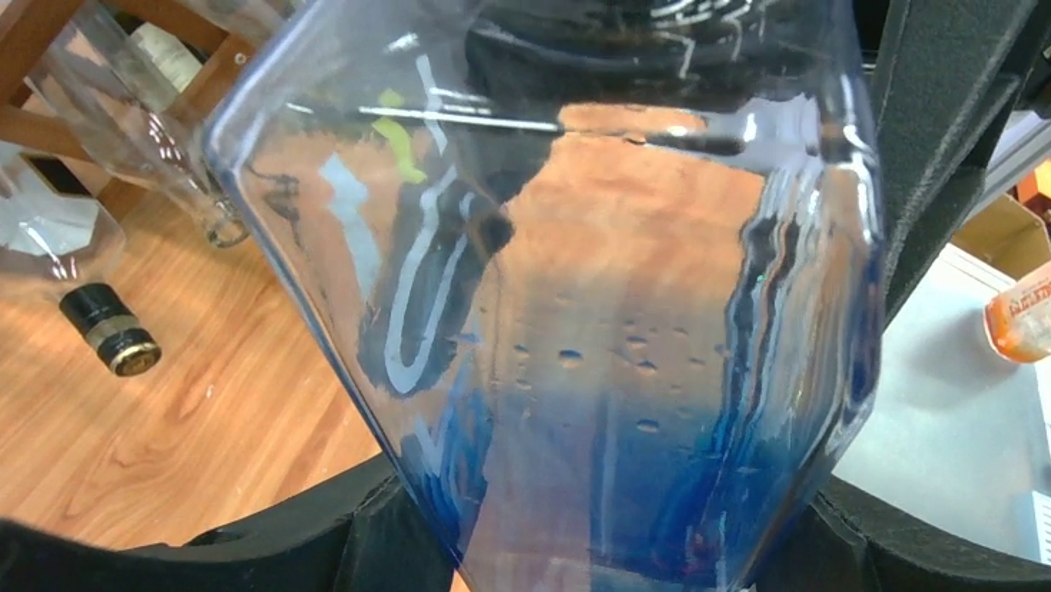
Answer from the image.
> Sweeping sideways from the photo's centre, which direction gets you to the cap located at [109, 328] before you hit the edge, left or right?
A) right
B) left
B
> If the cap located at [109, 328] gets towed away from the middle of the image, which side goes first, right or left?
A) right
B) left
B
